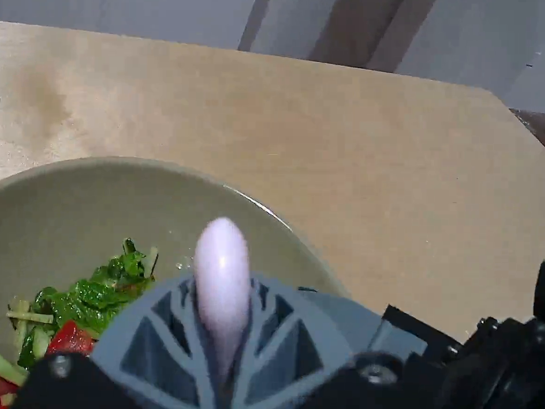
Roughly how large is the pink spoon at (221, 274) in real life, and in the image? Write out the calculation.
True span ≈ 3.7 cm
Endpoints: (218, 218), (228, 372)
Apparent span = sqrt((228 - 218)^2 + (372 - 218)^2) = 154 px
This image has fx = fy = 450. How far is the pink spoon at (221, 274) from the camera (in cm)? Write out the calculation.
Distance from the camera = focal length * true span / apparent span = 450 * 3.7 / 154 = 10.8 cm
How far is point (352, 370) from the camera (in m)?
0.078
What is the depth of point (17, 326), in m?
0.231
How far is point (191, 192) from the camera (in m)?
0.277
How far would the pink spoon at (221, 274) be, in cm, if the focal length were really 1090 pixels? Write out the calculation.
Distance from the camera = focal length * true span / apparent span = 1090 * 3.7 / 154 = 26.2 cm
